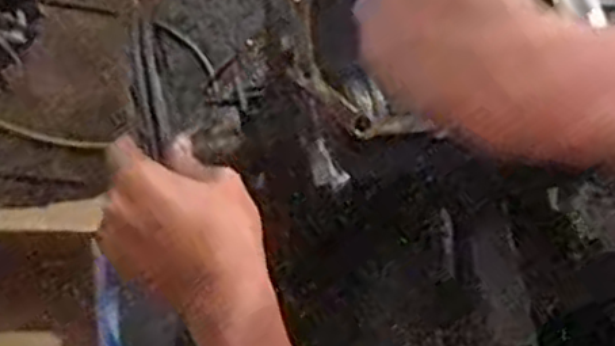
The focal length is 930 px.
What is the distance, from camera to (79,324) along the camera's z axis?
135.3cm

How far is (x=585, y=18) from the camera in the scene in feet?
2.124

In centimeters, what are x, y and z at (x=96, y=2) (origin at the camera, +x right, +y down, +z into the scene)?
(-35.5, -28.7, 155.5)

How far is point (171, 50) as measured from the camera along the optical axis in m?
1.529

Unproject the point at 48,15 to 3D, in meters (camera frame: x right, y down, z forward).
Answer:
(-0.415, -0.251, 1.477)

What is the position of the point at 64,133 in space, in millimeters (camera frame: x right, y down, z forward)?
(-389, -63, 1477)

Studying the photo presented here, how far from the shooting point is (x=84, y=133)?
1490 mm

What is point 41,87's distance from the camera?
146.6cm

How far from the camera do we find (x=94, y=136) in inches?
58.76

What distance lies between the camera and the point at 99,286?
1256 mm

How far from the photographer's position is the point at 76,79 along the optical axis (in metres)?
1.493

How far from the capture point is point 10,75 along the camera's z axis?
56.65 inches

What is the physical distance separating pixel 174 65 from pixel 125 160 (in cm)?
100.1
